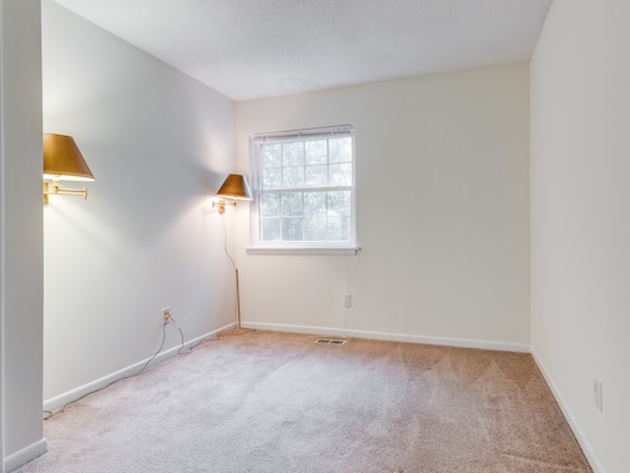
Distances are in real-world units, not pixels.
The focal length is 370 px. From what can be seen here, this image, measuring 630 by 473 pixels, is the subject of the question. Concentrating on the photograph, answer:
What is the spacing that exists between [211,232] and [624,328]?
321 cm

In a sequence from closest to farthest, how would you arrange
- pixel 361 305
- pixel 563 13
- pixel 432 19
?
1. pixel 563 13
2. pixel 432 19
3. pixel 361 305

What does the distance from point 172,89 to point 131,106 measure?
487 millimetres

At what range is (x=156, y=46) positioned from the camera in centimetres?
284

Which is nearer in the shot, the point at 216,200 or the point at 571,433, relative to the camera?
the point at 571,433

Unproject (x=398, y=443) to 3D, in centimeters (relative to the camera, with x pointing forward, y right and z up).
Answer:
(179, 41, -101)

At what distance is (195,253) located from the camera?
3.43 metres

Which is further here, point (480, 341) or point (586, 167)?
point (480, 341)

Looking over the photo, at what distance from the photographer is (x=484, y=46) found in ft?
8.75

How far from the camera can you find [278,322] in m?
3.86

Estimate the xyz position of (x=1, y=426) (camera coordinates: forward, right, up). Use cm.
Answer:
(172, -134, -81)

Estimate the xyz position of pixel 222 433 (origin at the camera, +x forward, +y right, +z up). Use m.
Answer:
(1.97, -0.47, -1.01)

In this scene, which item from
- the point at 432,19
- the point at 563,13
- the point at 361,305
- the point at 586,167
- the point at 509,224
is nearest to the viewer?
the point at 586,167

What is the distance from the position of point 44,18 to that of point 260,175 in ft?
6.82

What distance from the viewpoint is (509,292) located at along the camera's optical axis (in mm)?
2996

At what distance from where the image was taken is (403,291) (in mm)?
3349

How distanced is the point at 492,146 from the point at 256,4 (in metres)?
2.13

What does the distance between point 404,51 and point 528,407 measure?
260 cm

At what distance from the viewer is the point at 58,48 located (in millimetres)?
2324

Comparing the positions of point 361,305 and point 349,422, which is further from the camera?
point 361,305

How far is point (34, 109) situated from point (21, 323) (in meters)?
1.00

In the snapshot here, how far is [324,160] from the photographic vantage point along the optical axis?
369cm

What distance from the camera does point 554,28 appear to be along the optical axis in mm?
2098
